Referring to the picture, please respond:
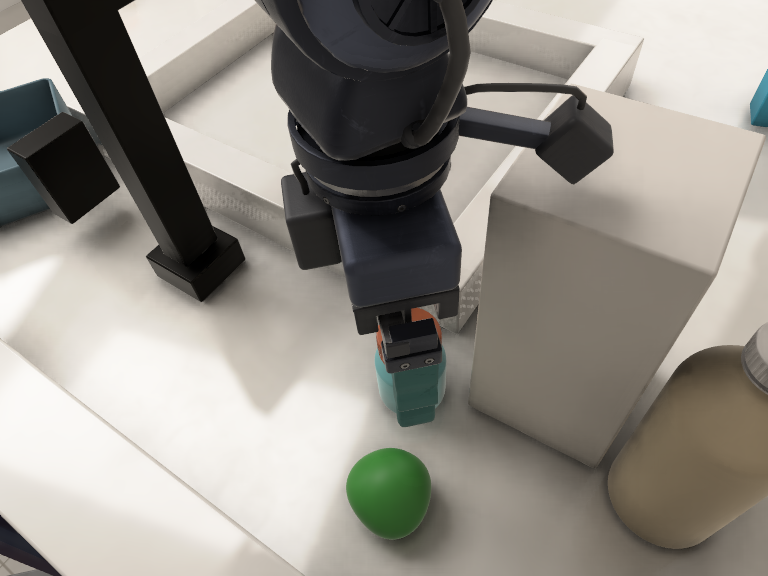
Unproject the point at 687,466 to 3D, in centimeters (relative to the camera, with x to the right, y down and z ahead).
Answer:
(15.2, 8.9, 29.0)

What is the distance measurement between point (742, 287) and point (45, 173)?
60.7 cm

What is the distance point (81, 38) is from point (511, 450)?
388 millimetres

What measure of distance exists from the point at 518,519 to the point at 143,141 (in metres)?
0.37

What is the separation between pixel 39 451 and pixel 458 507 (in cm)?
25.7

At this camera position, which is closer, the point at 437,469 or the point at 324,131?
the point at 324,131

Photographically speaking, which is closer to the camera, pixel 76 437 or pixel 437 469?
pixel 76 437

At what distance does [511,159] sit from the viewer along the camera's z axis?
519 mm

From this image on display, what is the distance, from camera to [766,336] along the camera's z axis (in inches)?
9.76

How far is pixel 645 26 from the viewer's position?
74.4 centimetres

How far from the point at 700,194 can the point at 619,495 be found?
209 mm

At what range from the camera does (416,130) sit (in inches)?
8.05

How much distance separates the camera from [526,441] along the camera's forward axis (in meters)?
0.42

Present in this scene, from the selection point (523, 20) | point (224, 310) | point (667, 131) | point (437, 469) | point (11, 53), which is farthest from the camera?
point (11, 53)

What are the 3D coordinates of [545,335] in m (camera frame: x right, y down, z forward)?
(0.090, 0.027, 0.324)

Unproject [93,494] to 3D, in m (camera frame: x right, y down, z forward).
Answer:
(-0.139, 0.099, 0.277)

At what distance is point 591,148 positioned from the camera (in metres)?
0.23

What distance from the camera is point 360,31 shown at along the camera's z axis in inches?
6.32

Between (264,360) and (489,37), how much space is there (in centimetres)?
46.8

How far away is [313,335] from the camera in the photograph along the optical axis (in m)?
0.49

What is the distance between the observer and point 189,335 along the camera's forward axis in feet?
1.64

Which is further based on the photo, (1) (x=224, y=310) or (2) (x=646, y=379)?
(1) (x=224, y=310)

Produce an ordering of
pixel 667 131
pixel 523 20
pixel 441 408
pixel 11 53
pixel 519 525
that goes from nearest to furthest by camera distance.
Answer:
pixel 667 131, pixel 519 525, pixel 441 408, pixel 523 20, pixel 11 53
